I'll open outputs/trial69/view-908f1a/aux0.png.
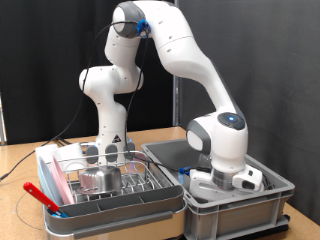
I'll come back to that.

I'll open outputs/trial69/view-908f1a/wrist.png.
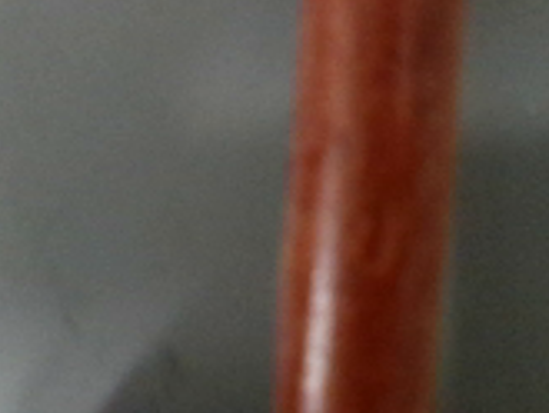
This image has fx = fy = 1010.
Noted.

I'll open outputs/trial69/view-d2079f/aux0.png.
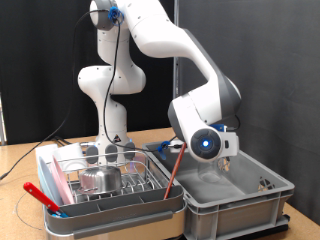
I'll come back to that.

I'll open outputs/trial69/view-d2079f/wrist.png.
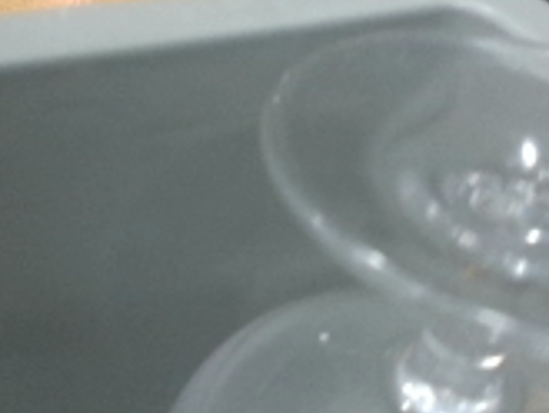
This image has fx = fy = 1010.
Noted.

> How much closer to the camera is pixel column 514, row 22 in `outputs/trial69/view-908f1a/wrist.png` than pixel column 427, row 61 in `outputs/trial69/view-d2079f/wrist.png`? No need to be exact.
84 mm
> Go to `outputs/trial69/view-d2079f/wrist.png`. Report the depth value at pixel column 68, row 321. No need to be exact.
204 mm
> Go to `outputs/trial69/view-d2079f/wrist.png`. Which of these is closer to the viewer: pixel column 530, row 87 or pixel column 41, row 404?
pixel column 530, row 87
